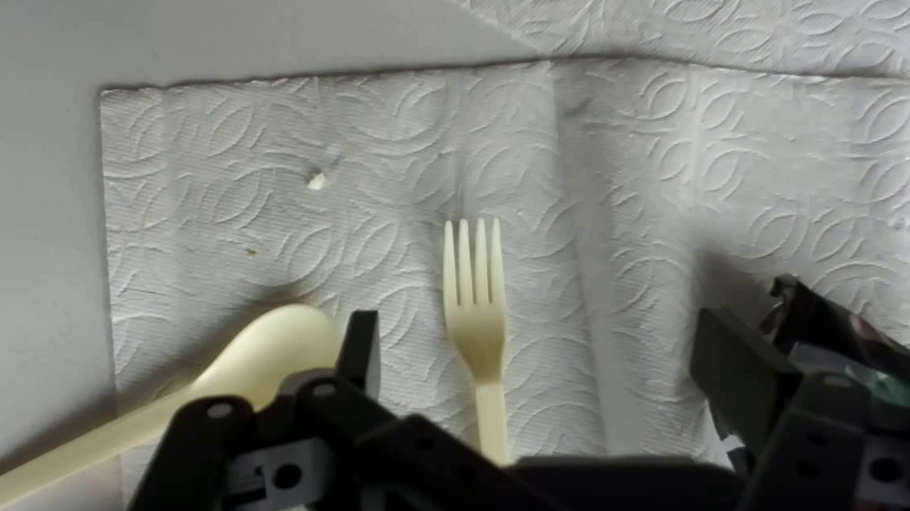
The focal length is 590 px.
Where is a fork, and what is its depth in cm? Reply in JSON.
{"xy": [473, 293], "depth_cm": 22.7}
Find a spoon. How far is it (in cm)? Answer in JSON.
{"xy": [287, 341], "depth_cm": 21.3}
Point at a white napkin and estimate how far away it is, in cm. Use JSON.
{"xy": [679, 181], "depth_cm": 23.4}
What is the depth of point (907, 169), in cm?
25.4
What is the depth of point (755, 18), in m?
0.260
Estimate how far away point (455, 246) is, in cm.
23.0
